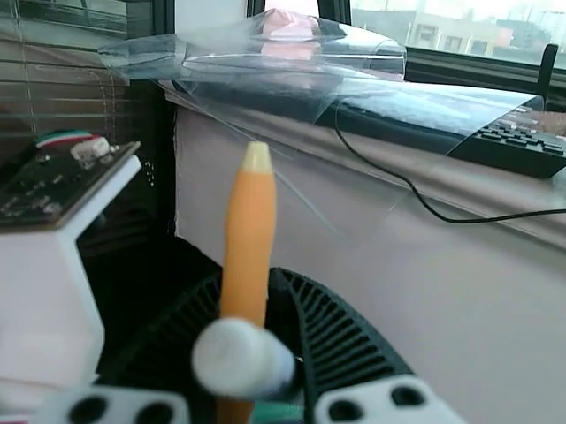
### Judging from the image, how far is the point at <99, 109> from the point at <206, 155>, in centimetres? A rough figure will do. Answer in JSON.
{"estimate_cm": 19}

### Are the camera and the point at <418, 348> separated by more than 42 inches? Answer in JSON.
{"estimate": false}

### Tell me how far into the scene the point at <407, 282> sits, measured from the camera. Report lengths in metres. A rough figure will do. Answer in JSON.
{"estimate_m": 0.44}

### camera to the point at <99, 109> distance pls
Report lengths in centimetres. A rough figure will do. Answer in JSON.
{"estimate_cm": 64}

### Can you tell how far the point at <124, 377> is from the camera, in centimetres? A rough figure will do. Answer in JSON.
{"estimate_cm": 8}

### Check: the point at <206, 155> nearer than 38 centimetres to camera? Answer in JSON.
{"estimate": false}

